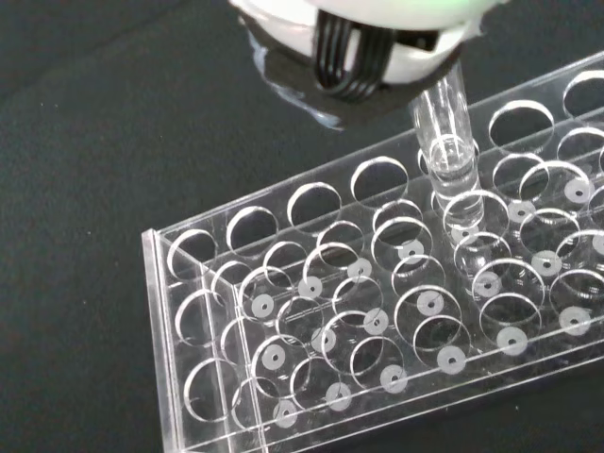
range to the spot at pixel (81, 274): 305 mm.
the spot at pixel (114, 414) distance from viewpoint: 267 mm.
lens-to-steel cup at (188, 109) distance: Not in frame.
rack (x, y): (377, 311)
